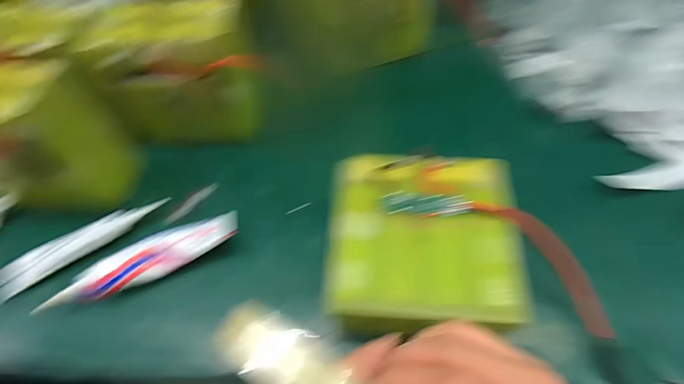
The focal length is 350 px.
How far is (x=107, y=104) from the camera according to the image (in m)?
0.365

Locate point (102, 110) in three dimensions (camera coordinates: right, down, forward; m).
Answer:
(-0.252, -0.086, 0.366)

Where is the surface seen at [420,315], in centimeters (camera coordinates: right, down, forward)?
(5.8, 9.0, 25.4)

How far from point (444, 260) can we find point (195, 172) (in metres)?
0.355

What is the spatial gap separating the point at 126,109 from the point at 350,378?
36.9 centimetres

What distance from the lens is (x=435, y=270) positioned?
0.263 metres

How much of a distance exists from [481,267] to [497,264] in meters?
0.013

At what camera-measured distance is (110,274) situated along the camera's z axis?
34.1 centimetres

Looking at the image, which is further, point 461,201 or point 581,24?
point 581,24

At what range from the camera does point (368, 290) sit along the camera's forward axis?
0.262 meters

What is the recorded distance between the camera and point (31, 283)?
36.2cm

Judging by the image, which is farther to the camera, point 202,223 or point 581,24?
point 581,24

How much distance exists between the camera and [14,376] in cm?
33.2

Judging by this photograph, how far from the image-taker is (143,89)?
1.212 ft

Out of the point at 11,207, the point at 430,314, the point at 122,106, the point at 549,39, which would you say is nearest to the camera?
the point at 430,314

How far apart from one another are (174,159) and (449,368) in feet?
1.355

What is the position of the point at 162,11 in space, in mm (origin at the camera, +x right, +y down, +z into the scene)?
(-195, -196, 376)

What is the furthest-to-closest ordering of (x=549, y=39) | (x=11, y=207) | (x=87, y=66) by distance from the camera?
(x=549, y=39), (x=11, y=207), (x=87, y=66)

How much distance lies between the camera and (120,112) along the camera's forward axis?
1.243ft

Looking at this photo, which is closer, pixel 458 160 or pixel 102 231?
pixel 458 160

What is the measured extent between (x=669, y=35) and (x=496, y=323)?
1.476 feet

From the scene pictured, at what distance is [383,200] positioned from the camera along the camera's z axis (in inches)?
11.81

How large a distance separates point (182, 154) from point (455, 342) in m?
0.405
